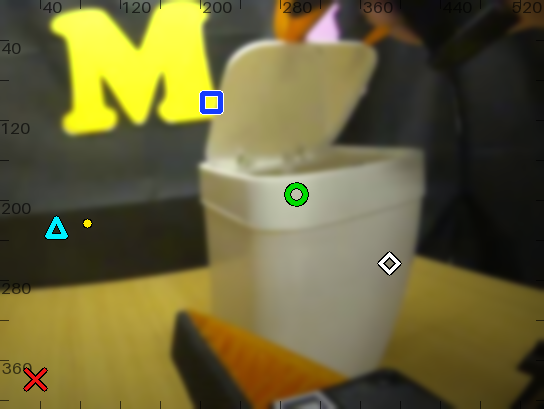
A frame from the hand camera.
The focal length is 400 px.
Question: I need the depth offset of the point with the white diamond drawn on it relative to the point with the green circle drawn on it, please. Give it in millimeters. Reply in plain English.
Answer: The point with the white diamond drawn on it is more remote from the camera than the point with the green circle drawn on it by 69 millimeters.

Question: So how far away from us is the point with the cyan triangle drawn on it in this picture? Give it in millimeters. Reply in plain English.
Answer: From where the picture was taken, the point with the cyan triangle drawn on it is about 620 millimeters away.

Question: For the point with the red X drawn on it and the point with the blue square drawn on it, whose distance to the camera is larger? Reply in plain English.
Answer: As for the point with the red X drawn on it and the point with the blue square drawn on it, the farther away is the point with the blue square drawn on it.

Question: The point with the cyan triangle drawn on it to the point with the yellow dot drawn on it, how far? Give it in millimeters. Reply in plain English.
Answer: The segment joining the point with the cyan triangle drawn on it and the point with the yellow dot drawn on it has a length of 60 millimeters.

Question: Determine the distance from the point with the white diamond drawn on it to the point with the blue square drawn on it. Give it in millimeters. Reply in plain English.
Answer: The point with the white diamond drawn on it and the point with the blue square drawn on it sit about 553 millimeters from each other.

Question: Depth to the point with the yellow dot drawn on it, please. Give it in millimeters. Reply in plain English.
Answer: The point with the yellow dot drawn on it is at a depth of 645 millimeters.

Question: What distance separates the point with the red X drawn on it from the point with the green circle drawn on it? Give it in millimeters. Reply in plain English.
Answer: A string stretched from the point with the red X drawn on it to the point with the green circle drawn on it would measure 361 millimeters.

